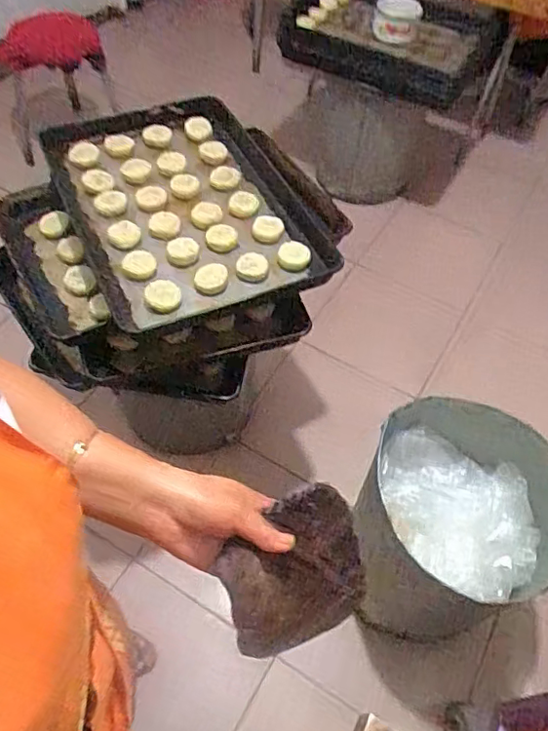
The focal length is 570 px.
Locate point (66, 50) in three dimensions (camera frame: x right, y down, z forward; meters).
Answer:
(-0.772, -1.175, 2.130)

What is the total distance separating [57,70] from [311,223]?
1.597m

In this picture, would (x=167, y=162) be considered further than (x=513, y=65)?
No

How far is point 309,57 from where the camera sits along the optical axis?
2049mm

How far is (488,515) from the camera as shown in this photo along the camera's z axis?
44.90 inches

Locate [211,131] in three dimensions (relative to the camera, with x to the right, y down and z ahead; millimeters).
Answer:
(-143, -533, 1300)

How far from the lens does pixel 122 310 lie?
0.983m

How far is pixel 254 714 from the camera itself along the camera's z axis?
1.237 meters

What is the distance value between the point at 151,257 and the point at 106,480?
64.7cm

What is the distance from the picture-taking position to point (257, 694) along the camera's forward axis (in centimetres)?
126.0

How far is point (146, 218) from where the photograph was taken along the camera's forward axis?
3.541 ft

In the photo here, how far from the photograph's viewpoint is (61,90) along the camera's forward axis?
85.61 inches

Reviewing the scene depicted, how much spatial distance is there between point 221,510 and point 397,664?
39.98 inches

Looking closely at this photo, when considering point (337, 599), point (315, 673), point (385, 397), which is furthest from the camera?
point (385, 397)

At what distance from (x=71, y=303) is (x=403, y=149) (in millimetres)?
1492

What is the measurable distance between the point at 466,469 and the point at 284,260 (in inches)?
23.49

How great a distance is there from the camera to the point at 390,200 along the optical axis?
7.471ft

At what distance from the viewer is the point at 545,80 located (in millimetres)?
2238

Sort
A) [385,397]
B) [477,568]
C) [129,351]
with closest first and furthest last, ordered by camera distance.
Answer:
[129,351] < [477,568] < [385,397]

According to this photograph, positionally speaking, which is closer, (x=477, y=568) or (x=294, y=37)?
(x=477, y=568)

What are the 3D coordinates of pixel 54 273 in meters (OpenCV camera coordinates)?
(-0.407, -0.171, 1.060)

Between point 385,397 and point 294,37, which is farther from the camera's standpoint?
point 294,37

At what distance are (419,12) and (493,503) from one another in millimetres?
1592
